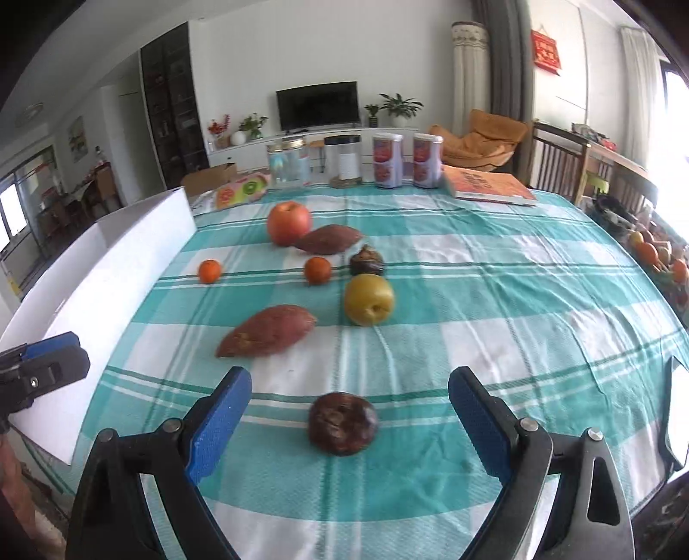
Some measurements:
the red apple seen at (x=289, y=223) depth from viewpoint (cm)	35.6
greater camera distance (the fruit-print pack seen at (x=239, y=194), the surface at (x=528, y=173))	surface at (x=528, y=173)
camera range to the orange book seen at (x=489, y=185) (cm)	49.1
